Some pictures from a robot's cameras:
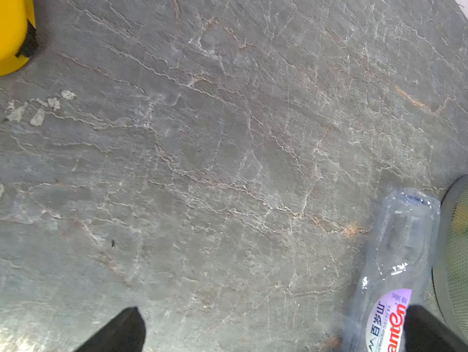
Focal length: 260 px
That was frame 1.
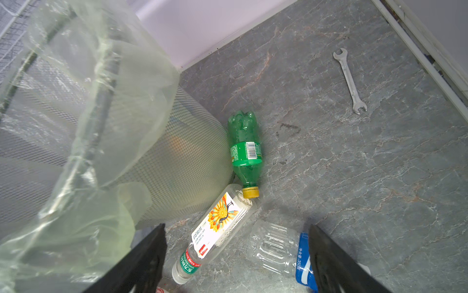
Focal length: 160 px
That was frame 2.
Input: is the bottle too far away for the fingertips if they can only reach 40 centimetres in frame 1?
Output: no
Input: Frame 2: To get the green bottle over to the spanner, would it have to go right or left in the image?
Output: right
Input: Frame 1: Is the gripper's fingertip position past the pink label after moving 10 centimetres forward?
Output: yes
